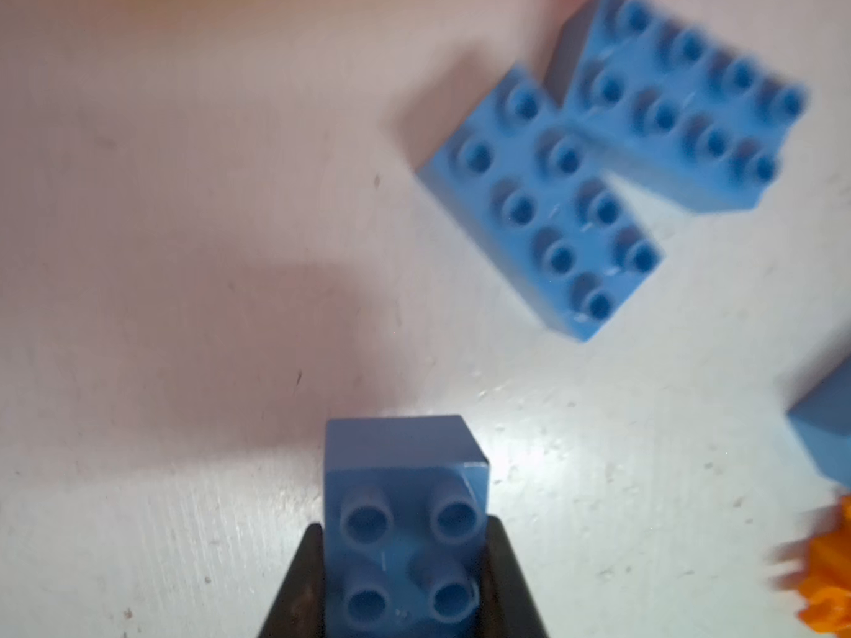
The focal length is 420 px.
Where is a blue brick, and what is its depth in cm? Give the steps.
Location: (514, 173)
Opposite edges: (468, 118), (624, 300)
Span in pixels = √((624 - 468)² + (300 - 118)²) = 240 px
Real span ≈ 6.2 cm
Depth = focal length · real span / span in pixels = 420 · 6.2 / 240 = 10.8 cm
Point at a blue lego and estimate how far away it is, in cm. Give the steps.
Location: (406, 468)
Opposite edges: (324, 555), (480, 555)
Span in pixels = 480 - 324 = 156 px
Real span ≈ 3.0 cm
Depth = focal length · real span / span in pixels = 420 · 3.0 / 156 = 8.1 cm
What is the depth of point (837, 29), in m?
0.13
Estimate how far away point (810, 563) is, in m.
0.16
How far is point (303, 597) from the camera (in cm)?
7.3
